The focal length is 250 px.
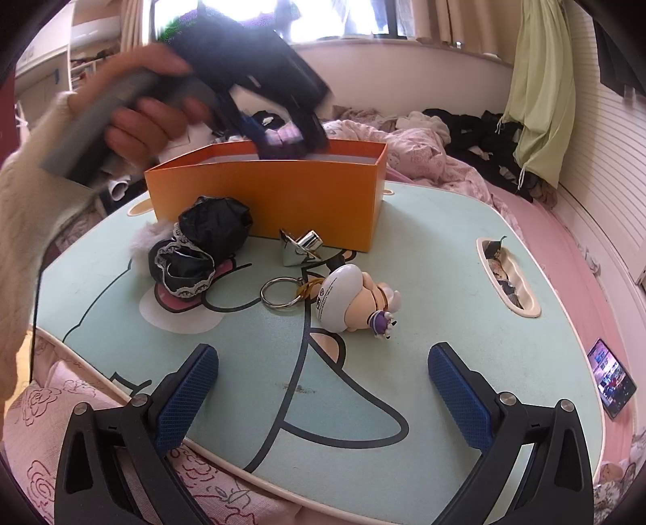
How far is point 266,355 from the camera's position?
13.1cm

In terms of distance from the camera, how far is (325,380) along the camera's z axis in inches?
4.70

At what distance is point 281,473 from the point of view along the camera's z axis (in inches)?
3.21

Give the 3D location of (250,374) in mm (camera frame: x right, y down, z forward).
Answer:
(-38, 53, 122)

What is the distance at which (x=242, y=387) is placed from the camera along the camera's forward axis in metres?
0.115

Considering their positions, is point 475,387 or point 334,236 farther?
point 334,236

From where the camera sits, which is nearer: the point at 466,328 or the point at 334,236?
the point at 466,328

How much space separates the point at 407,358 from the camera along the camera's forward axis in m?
0.128

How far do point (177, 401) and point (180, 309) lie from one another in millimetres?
94

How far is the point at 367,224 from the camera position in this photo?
0.591ft

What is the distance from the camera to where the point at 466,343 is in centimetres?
13.0

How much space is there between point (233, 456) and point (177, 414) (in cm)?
3.8

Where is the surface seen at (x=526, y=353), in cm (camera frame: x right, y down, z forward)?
(13.5, 5.2, 11.7)

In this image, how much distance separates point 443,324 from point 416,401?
0.186 feet

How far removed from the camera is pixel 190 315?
0.148 metres

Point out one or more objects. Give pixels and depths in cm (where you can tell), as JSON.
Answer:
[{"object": "shiny silver clip", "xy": [301, 246]}, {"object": "metal key ring", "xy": [281, 293]}, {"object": "orange cardboard box", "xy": [267, 206], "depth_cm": 19.2}, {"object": "crumpled black lace-trimmed cloth", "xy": [202, 246]}, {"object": "mint-green cartoon-printed counter", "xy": [464, 259], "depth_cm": 19.1}]

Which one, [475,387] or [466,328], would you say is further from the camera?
[466,328]
